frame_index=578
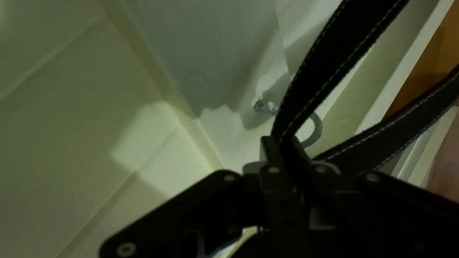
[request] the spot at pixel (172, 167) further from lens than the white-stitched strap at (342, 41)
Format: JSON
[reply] {"estimate": true}
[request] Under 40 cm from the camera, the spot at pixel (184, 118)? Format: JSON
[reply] {"estimate": true}
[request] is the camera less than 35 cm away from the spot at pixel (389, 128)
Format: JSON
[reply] {"estimate": true}
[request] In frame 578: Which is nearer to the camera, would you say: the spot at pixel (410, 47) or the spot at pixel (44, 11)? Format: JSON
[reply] {"estimate": "spot at pixel (44, 11)"}
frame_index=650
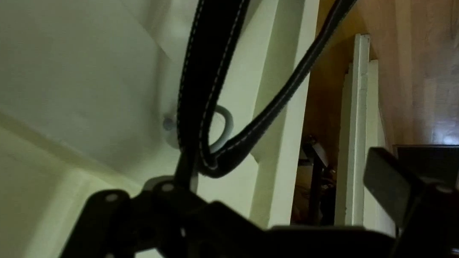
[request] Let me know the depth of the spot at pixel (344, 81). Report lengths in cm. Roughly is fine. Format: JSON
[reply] {"estimate_cm": 180}
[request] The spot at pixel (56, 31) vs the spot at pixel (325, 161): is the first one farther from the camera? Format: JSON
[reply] {"estimate": false}
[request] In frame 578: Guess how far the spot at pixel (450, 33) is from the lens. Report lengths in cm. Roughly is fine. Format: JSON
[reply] {"estimate_cm": 132}
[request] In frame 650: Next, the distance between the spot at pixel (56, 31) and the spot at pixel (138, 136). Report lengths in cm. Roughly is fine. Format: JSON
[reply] {"estimate_cm": 7}
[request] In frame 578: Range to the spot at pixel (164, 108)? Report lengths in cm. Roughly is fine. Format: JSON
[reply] {"estimate_cm": 19}
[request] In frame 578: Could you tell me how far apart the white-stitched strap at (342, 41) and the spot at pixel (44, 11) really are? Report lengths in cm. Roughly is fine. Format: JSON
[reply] {"estimate_cm": 13}
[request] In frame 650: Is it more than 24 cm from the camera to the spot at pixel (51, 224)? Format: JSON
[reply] {"estimate": false}
